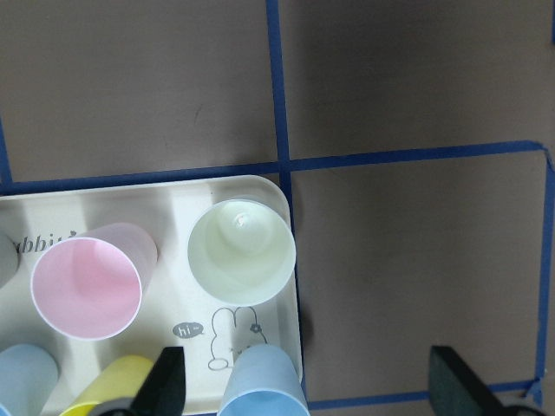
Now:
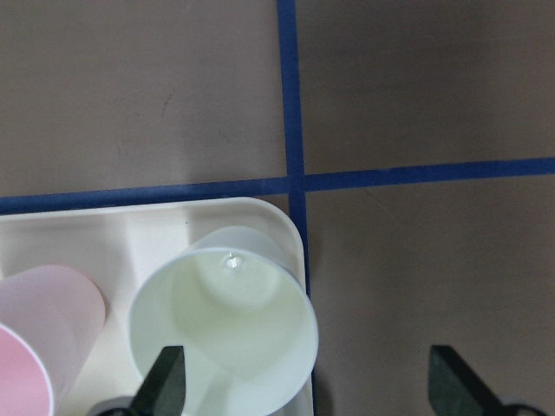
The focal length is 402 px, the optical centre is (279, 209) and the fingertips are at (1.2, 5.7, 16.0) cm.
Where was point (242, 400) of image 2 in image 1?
[252, 297]
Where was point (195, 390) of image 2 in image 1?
[224, 293]
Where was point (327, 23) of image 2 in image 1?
[302, 59]
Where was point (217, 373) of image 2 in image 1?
[236, 285]
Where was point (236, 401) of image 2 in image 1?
[249, 298]
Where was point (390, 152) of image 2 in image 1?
[346, 144]
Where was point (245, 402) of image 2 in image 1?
[254, 298]
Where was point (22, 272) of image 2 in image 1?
[103, 226]
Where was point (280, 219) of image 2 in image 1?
[273, 189]
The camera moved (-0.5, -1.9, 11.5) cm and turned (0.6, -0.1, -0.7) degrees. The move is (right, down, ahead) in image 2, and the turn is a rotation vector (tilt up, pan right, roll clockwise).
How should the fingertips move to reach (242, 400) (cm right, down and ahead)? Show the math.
Match in image 1: (252, 297)
Lens distortion: small
Without the rotation = (252, 297) rotated by (-0.6, 0.1, 0.7) degrees = (252, 301)
Disparity in y = 301 - 400 = -99 px
Pixels from centre = 301 - 209 = 92 px
Depth = (focal length * move down - pixels from centre * move ahead) / disparity = (402 * (-1.9) - 92 * 11.5) / (-99) = (-763.8 - 1058) / (-99) = -1821.8 / (-99) = 18.4 cm
Right of the camera = (x - centre x) * depth / focal length = (242 - 279) * 18.4 / 402 = -1.7 cm
Down from the camera = (y - centre y) * depth / focal length = (400 - 209) * 18.4 / 402 = 8.7 cm
Offset = (right, down, depth) - fingertips = (-1.7, 8.7, 18.4) - (1.2, 5.7, 16.0) = (-2.9, 3.0, 2.4) cm
Would the fingertips close on that exact spot? no
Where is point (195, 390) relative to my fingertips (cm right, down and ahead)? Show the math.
Match in image 1: (224, 293)
Lens distortion: small
Without the rotation = (224, 293) rotated by (-0.6, 0.1, 0.7) degrees = (224, 297)
Disparity in y = 297 - 390 = -93 px
Pixels from centre = 297 - 209 = 88 px
Depth = (focal length * move down - pixels from centre * move ahead) / disparity = (402 * (-1.9) - 88 * 11.5) / (-93) = (-763.8 - 1012) / (-93) = -1775.8 / (-93) = 19.1 cm
Right of the camera = (x - centre x) * depth / focal length = (195 - 279) * 19.1 / 402 = -4.0 cm
Down from the camera = (y - centre y) * depth / focal length = (390 - 209) * 19.1 / 402 = 8.6 cm
Offset = (right, down, depth) - fingertips = (-4.0, 8.6, 19.1) - (1.2, 5.7, 16.0) = (-5.2, 2.9, 3.1) cm
Would the fingertips close on that exact spot? no
